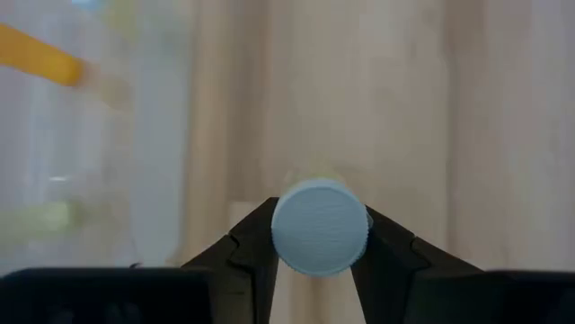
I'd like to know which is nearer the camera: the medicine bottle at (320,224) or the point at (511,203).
Between the point at (511,203) and the medicine bottle at (320,224), the nearer to the camera turns out to be the medicine bottle at (320,224).

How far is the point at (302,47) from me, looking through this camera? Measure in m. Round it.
From where the picture was taken, the point at (302,47) is about 0.21 m away.

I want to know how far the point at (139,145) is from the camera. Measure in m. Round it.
Measured from the camera, the point at (139,145) is 0.22 m away.

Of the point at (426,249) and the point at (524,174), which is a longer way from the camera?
Between the point at (426,249) and the point at (524,174), the object deeper in the scene is the point at (524,174).

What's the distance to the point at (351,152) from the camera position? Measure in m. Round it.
Along the camera's viewing axis, the point at (351,152) is 0.20 m out.

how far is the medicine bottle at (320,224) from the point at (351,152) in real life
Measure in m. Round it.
The 3D distance between the point at (351,152) and the medicine bottle at (320,224) comes to 0.13 m.

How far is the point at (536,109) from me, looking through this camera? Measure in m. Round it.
The distance from the camera to the point at (536,109) comes out to 0.19 m.

